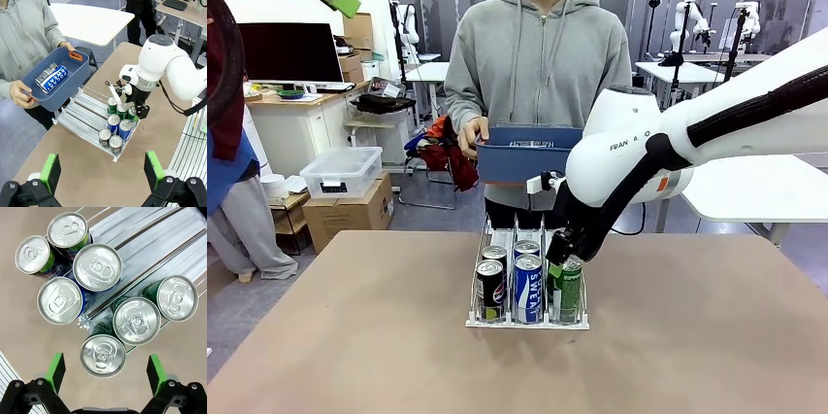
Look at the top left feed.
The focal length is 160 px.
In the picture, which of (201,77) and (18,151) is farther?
(18,151)

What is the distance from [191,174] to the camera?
0.725 m

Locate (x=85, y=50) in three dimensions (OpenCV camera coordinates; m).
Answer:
(-0.206, -0.620, 1.782)

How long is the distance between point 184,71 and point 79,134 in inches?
21.75

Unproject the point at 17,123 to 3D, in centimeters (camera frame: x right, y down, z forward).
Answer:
(-110.2, 24.9, 184.2)

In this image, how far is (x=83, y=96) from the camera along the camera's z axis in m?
0.878

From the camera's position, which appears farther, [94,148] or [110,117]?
[94,148]

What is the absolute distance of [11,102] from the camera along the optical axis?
2.039 metres

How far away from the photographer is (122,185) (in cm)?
62.4

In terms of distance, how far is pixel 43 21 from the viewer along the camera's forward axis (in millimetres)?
731

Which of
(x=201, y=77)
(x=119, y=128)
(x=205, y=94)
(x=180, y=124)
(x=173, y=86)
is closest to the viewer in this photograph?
(x=201, y=77)

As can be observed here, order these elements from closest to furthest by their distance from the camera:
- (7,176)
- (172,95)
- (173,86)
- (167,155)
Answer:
(173,86) < (167,155) < (172,95) < (7,176)

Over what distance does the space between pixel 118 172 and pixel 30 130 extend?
1.469 metres

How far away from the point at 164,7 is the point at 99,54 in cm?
122.8

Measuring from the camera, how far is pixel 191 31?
105.91 inches

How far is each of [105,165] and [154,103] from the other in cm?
40.9

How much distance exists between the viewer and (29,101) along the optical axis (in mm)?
605

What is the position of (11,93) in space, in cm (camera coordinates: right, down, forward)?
(-36.7, -4.2, 56.8)

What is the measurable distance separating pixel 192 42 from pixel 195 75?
2690 millimetres

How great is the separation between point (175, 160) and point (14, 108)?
2017mm

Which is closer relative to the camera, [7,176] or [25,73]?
[25,73]

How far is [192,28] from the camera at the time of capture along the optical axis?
9.069 feet

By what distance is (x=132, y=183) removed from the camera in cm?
62.5
